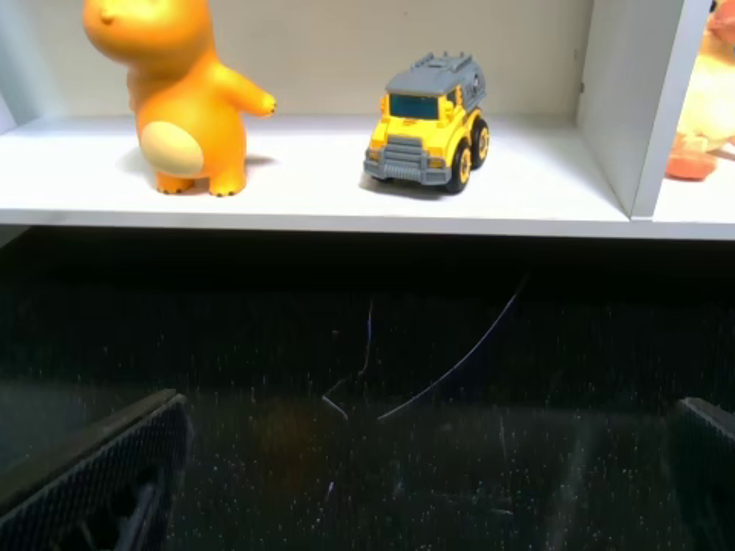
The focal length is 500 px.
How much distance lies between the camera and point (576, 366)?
1.044 feet

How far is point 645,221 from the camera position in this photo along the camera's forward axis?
277 mm

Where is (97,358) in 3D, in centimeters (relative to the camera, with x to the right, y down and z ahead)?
(-18.9, 5.9, 35.8)

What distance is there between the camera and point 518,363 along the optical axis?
323 millimetres

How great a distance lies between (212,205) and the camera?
32.6cm

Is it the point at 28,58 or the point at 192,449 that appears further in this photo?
the point at 28,58

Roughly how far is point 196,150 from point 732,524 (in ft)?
1.025

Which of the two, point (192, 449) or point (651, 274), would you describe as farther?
point (651, 274)

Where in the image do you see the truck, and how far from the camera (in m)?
[427,118], 0.291 m

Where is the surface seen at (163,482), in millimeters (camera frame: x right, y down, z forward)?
(-37, 38, 93)

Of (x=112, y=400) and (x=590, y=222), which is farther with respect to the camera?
(x=112, y=400)

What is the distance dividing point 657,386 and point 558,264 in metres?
0.146

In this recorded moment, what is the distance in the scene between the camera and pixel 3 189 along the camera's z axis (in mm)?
374

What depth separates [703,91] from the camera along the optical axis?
305 millimetres

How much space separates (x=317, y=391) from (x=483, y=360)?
0.111m

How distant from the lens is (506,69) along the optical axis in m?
0.430

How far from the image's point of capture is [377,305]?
0.387 metres

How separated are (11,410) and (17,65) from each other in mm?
351
